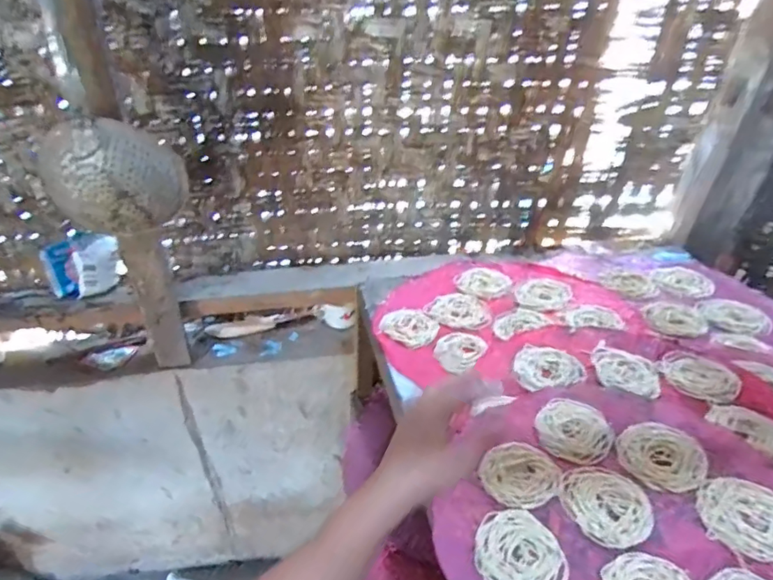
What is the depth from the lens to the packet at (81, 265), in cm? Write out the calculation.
Edges: (40, 260), (120, 260)
True span across the line of sight ≈ 14.4 cm
Apparent span = 120 − 40 = 80 px
Focal length ≈ 510 px
Distance = focal length × true span ÷ apparent span = 510 × 14.4 ÷ 80 = 91.8 cm
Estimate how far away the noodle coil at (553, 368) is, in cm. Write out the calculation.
Edges: (512, 371), (579, 360)
True span across the line of sight ≈ 8.2 cm
Apparent span = √((579 − 512)² + (371 − 360)²) = 68 px
Distance = focal length × true span ÷ apparent span = 510 × 8.2 ÷ 68 = 61.5 cm
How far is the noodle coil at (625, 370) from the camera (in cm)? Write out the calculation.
Edges: (590, 358), (660, 386)
True span across the line of sight ≈ 9.0 cm
Apparent span = √((660 − 590)² + (386 − 358)²) = 75 px
Distance = focal length × true span ÷ apparent span = 510 × 9.0 ÷ 75 = 61.2 cm
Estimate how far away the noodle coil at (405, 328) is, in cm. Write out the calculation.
Edges: (378, 327), (439, 327)
True span across the line of sight ≈ 8.5 cm
Apparent span = 439 − 378 = 61 px
Distance = focal length × true span ÷ apparent span = 510 × 8.5 ÷ 61 = 71.1 cm
